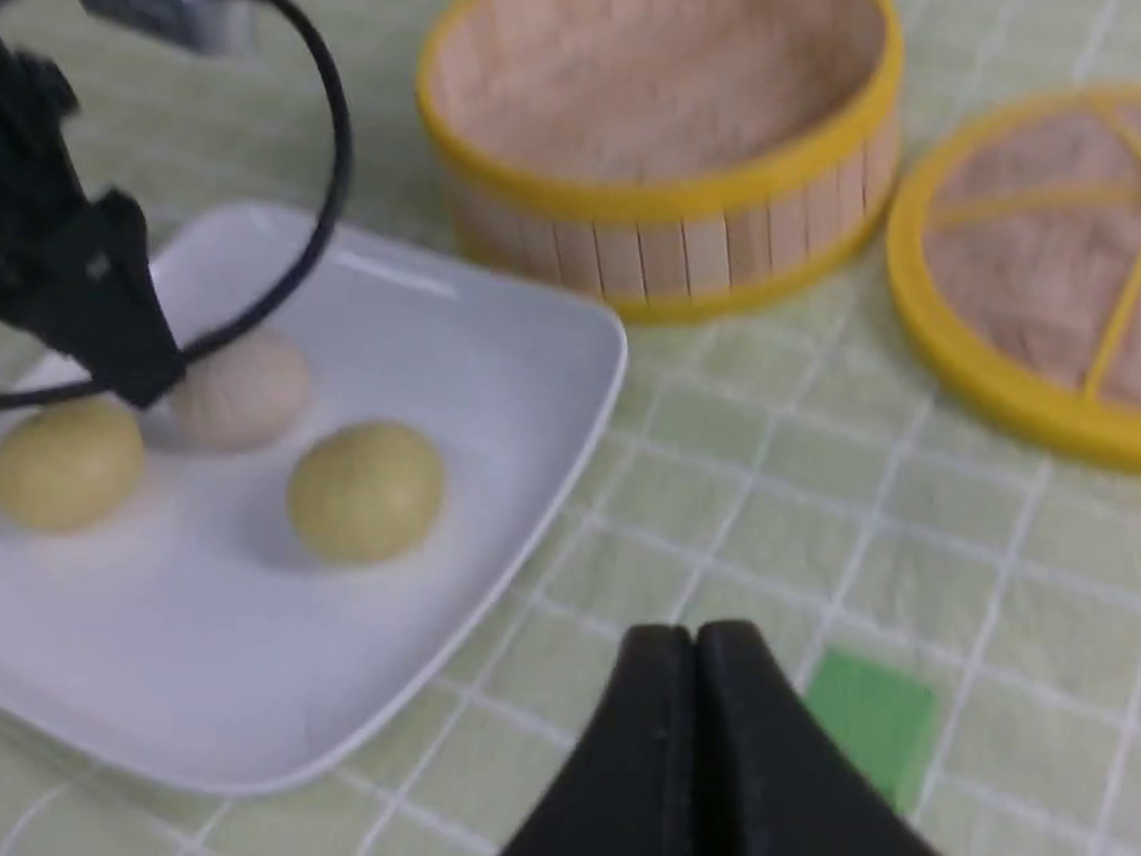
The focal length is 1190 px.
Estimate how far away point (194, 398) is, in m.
0.452
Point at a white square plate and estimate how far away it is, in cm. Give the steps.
Location: (214, 659)
Edge pixels: (9, 711), (527, 284)
Span in pixels = √((527 − 9)² + (711 − 284)²) = 671 px
Physical span ≈ 24.8 cm
Depth = focal length × physical span / span in pixels = 1190 × 24.8 / 671 = 44.0 cm
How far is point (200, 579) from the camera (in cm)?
44.2
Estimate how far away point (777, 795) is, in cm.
8.3
